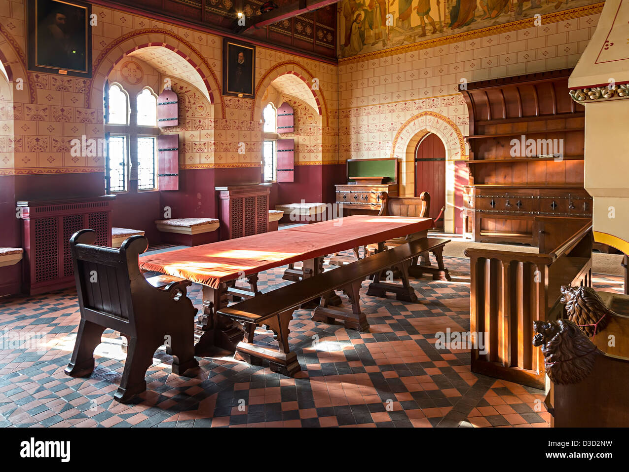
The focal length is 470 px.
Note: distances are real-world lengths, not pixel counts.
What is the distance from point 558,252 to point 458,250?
5912 mm

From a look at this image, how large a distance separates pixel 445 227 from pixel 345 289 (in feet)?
24.0

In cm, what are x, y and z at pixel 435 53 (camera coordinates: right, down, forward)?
(291, -437, 1122)

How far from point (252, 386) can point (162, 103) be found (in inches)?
323

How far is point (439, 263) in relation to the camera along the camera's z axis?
23.1ft

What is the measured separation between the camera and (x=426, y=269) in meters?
7.10

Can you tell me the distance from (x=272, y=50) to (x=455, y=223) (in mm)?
5972

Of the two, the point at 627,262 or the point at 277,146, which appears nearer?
the point at 627,262

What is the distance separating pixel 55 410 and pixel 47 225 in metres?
4.18

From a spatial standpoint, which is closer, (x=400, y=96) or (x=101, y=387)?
(x=101, y=387)

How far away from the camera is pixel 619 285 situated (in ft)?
21.2

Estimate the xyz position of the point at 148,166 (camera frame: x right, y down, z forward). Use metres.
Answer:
(-3.65, -1.54, 10.34)

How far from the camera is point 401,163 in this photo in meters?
12.1

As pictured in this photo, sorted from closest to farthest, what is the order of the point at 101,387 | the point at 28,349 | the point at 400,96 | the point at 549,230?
the point at 101,387, the point at 28,349, the point at 549,230, the point at 400,96

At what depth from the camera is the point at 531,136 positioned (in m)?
9.69

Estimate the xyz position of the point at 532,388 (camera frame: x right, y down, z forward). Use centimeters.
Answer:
(162, 114, 349)

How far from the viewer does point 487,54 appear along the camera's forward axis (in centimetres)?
1050

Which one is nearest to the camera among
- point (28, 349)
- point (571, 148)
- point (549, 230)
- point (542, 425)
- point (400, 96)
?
point (542, 425)

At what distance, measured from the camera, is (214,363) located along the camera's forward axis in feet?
13.4

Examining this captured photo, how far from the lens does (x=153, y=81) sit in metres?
10.0

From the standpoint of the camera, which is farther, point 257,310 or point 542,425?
point 257,310

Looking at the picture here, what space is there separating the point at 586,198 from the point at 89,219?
8701mm

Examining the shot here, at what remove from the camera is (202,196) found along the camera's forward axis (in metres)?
10.0
